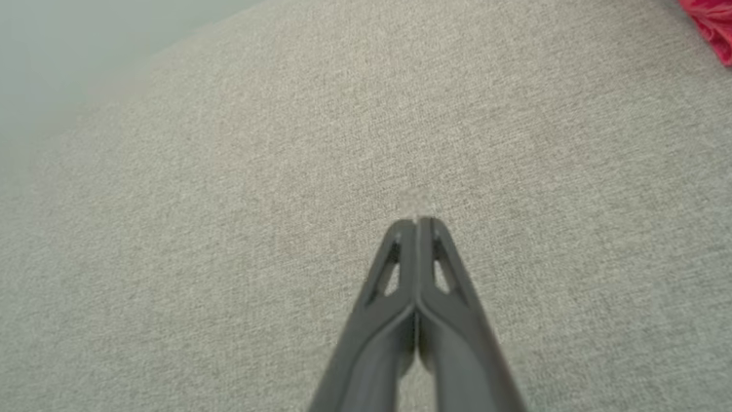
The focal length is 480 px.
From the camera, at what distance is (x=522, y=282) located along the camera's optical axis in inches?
6.35

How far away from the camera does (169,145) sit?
317 mm

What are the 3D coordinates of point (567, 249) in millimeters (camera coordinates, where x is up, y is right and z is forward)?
(-15, 69, 160)

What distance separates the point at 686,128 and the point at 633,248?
5.2 centimetres

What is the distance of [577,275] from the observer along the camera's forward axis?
155 millimetres

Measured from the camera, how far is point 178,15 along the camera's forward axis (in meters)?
0.782

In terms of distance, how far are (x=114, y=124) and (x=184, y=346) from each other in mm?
249

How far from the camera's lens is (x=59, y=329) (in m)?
0.257

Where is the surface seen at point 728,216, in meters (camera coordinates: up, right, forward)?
(-0.004, 0.114, 0.143)

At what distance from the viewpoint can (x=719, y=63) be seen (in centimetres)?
17.2

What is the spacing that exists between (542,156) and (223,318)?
0.485 feet

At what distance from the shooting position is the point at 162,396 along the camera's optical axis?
0.204 metres

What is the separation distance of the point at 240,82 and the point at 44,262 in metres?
0.163

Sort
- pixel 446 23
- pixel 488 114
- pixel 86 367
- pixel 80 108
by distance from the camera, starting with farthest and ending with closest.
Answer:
1. pixel 80 108
2. pixel 446 23
3. pixel 86 367
4. pixel 488 114

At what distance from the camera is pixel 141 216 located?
0.280 meters

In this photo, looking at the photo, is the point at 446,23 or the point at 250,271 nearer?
the point at 250,271

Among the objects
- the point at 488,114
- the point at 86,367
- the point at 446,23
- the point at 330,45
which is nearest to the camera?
the point at 488,114

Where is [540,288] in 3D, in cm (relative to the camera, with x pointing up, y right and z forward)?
(-2.8, 5.8, 15.8)

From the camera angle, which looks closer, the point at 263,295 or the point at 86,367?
the point at 263,295

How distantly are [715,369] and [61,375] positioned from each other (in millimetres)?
268

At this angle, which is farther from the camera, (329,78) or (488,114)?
(329,78)

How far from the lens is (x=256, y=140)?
27.3 centimetres

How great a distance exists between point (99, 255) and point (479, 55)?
232mm
